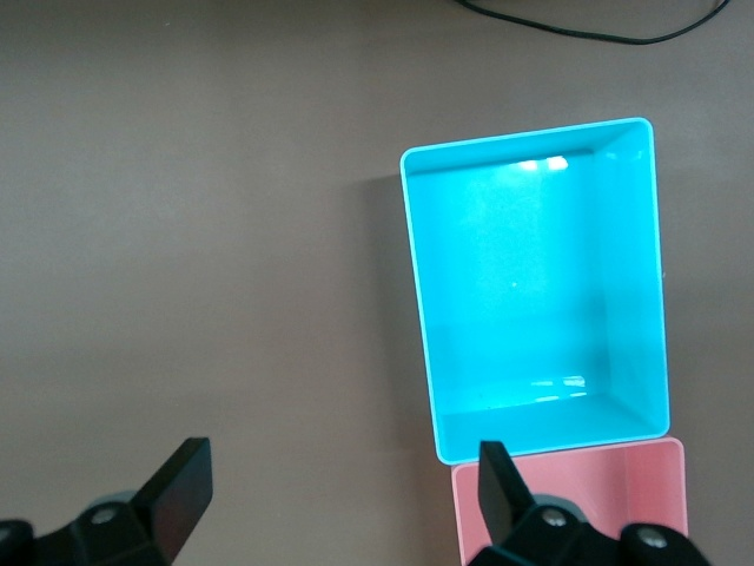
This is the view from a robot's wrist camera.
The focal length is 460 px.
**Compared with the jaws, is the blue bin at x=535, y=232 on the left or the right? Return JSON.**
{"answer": "right"}

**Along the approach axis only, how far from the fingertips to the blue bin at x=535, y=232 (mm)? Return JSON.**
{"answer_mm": 383}

